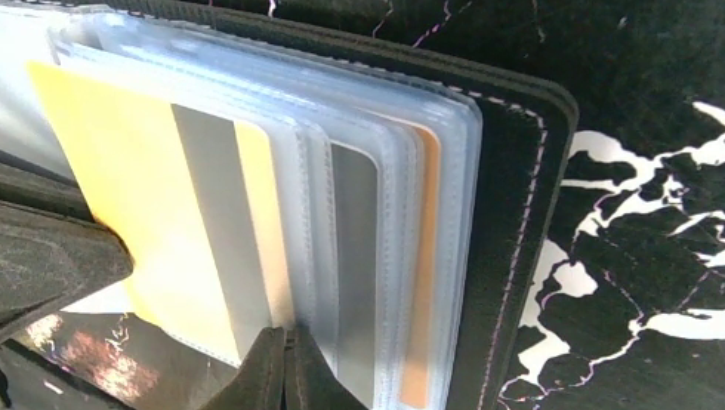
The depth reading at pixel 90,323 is 22.6 cm.
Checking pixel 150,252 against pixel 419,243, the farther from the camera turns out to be pixel 150,252.
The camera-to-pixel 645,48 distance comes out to 8.7 cm.
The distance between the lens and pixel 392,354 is 13.2 cm.
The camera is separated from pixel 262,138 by 10.2 cm.
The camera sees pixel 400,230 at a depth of 10.6 cm.
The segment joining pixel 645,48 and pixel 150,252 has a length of 10.9 cm.
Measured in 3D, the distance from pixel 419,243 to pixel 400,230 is 0.5 cm.
